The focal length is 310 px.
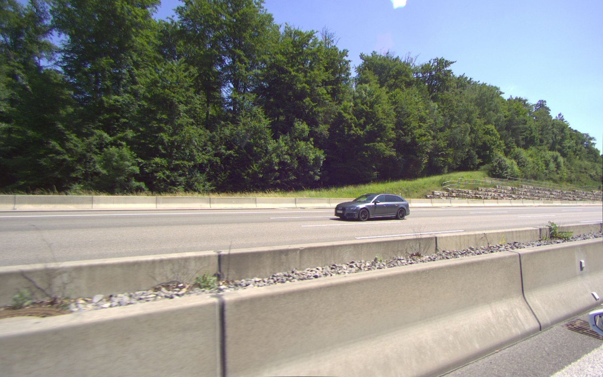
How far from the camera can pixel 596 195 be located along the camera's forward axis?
256 ft

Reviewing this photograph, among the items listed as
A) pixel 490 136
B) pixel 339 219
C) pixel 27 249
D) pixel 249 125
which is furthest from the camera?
pixel 490 136

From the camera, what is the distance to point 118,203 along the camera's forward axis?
764 inches

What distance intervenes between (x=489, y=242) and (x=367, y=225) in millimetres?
7574

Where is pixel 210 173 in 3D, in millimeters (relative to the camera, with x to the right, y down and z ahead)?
(-10794, -1915, 35803)

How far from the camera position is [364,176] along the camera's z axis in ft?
144

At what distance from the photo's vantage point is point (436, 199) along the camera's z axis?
35543mm

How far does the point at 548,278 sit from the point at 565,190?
82.0m

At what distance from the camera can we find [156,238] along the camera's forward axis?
893cm

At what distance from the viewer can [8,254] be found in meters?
6.47

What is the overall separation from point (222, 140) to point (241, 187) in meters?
5.80

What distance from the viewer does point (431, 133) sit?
5435 cm

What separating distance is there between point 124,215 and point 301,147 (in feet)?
84.2

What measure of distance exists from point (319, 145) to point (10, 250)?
38.2m

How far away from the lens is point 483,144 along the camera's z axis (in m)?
66.9

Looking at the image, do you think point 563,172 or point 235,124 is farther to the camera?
point 563,172

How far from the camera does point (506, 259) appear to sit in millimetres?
3511

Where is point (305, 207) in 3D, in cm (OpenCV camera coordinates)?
(10, 125, 2376)

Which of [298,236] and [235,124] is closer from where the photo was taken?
[298,236]

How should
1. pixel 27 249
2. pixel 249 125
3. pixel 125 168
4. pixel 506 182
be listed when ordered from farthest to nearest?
pixel 506 182, pixel 249 125, pixel 125 168, pixel 27 249

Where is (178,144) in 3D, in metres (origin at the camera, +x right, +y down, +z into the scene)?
(-14.01, -5.03, 34.66)

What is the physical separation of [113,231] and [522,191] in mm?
63355

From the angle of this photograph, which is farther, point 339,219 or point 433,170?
point 433,170
